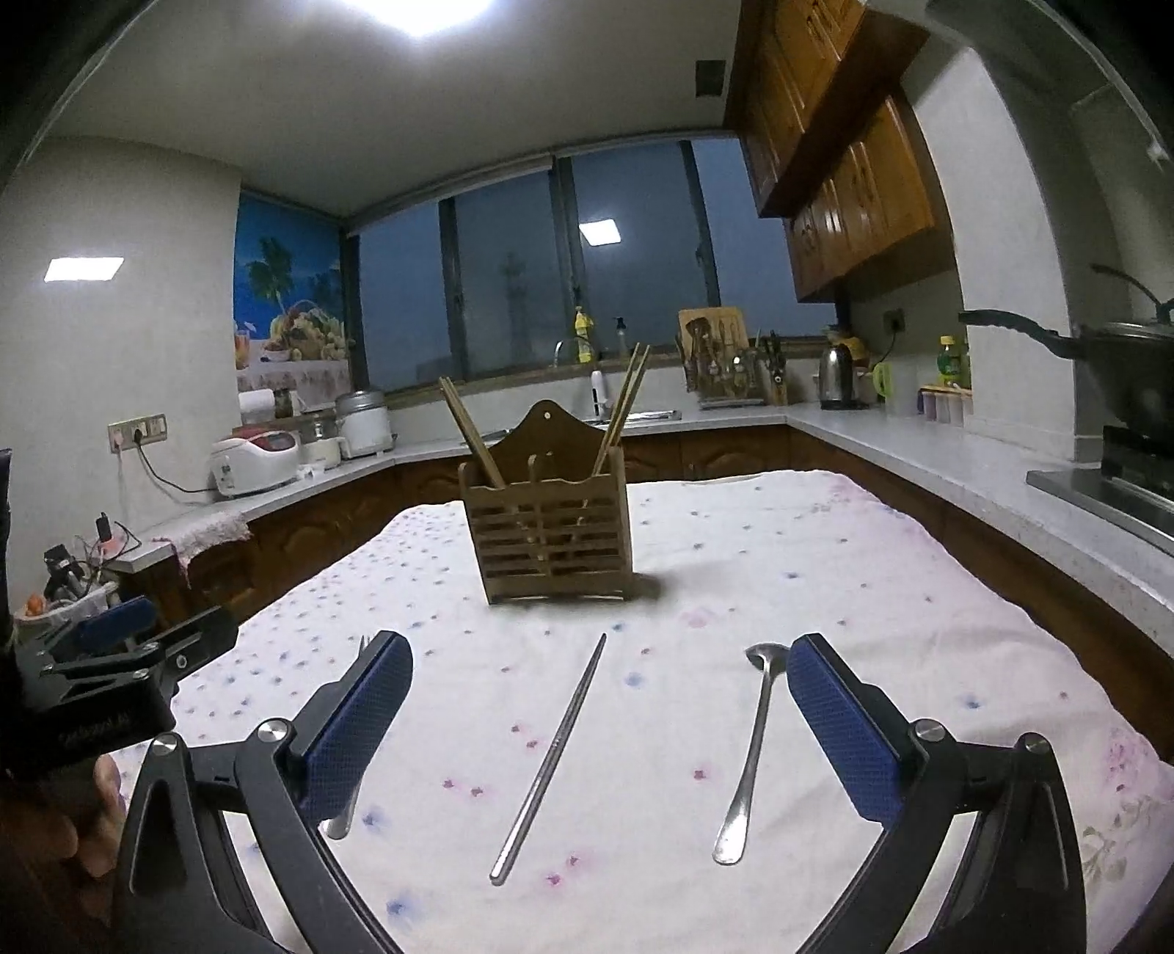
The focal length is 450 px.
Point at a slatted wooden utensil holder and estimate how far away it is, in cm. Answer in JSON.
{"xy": [551, 529], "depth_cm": 40.6}
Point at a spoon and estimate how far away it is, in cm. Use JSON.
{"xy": [735, 833], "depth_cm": 15.7}
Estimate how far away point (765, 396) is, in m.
1.744
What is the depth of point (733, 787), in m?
0.184
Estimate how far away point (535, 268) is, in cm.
201.4
